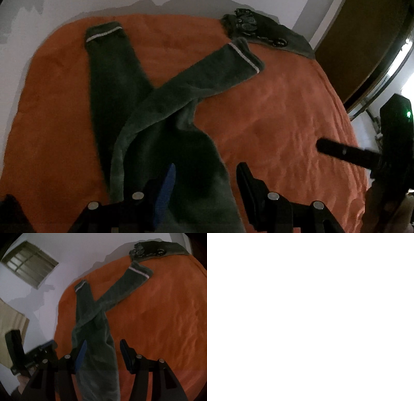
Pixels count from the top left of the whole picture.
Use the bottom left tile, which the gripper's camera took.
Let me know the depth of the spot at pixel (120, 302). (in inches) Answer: 8 in
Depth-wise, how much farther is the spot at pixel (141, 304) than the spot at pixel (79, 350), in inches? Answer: 3 in
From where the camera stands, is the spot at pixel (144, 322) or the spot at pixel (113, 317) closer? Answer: The spot at pixel (144, 322)
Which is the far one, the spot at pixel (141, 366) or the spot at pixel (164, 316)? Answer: The spot at pixel (164, 316)
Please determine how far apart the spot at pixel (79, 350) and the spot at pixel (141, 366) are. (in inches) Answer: 3 in
